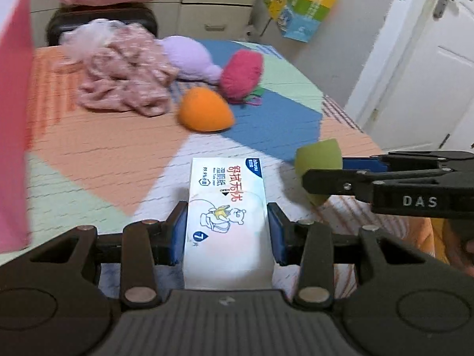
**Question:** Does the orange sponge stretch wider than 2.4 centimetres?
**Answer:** Yes

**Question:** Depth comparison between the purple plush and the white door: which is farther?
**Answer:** white door

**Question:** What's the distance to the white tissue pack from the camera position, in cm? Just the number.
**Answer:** 14.3

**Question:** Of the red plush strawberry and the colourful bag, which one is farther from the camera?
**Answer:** colourful bag

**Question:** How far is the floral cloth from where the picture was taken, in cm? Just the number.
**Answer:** 28.4

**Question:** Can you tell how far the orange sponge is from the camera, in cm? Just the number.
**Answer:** 27.2

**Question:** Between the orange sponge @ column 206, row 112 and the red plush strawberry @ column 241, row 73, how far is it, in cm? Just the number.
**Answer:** 6.7

